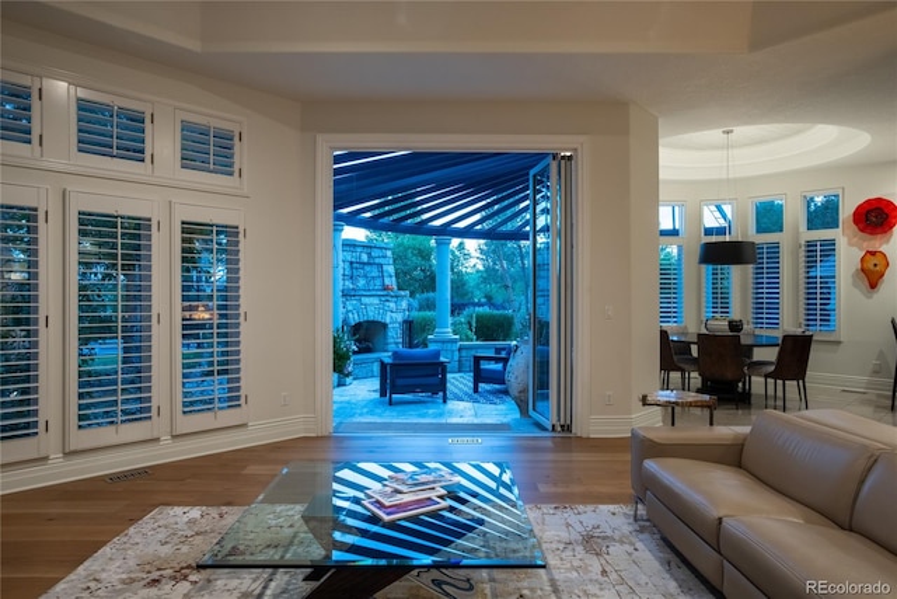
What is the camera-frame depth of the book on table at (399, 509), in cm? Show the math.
Opposite edges: (362, 505), (448, 503)
Physical span parallel to the image plane: about 37.2 cm
Span in the image = sqrt((448 - 362)^2 + (505 - 503)^2) = 86 px
Focal length: about 520 px
Depth = focal length * physical span / span in the image = 520 * 37.2 / 86 = 224.9 cm
